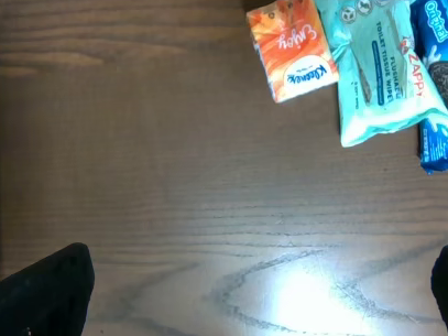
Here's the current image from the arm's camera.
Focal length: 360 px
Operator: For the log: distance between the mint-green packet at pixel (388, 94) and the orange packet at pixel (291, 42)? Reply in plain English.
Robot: The real-world distance between the mint-green packet at pixel (388, 94) and the orange packet at pixel (291, 42) is approximately 81 millimetres.
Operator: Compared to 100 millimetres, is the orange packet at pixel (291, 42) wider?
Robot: no
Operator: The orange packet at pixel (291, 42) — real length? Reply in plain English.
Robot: From one end to the other, the orange packet at pixel (291, 42) is roughly 73 millimetres.
